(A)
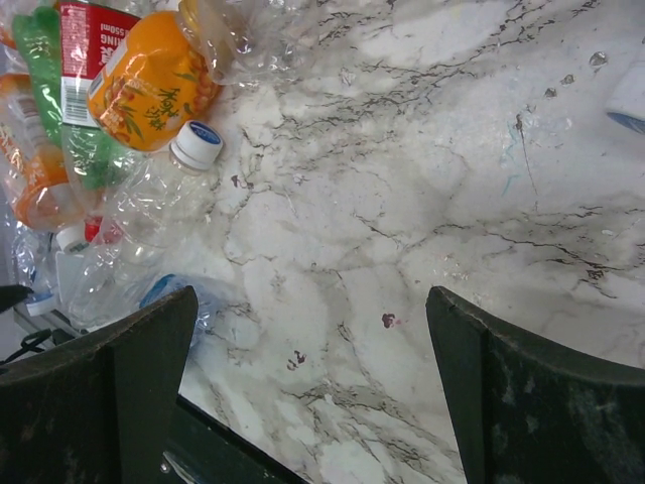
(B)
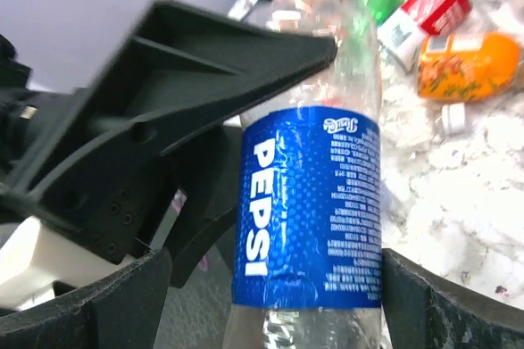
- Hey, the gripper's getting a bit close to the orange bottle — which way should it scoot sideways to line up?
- right
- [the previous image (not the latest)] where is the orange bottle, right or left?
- left
